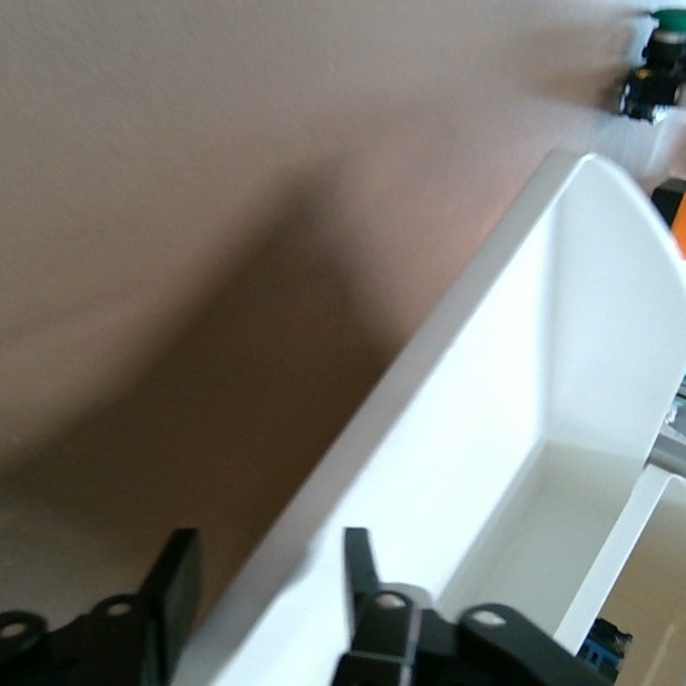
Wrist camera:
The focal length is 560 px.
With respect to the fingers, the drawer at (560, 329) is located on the right.
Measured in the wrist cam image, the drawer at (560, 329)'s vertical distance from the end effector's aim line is 6.2 cm up.
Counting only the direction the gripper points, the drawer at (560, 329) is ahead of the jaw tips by 11.2 cm.
